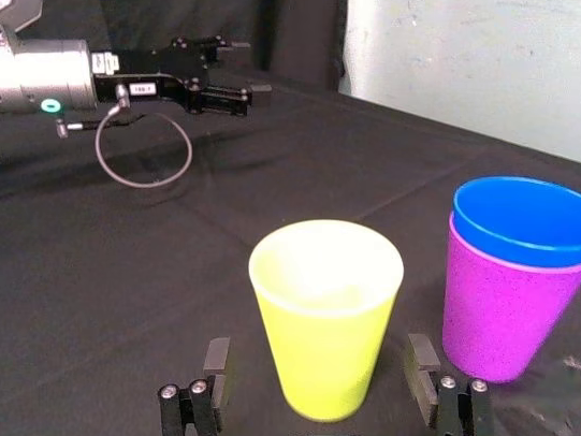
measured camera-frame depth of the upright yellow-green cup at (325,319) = 5.9 inches.
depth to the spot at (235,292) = 11.2 inches.
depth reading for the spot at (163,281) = 11.7 inches.
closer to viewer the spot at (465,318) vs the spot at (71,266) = The spot at (465,318).
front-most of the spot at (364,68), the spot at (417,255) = The spot at (417,255).
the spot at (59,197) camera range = 16.3 inches.
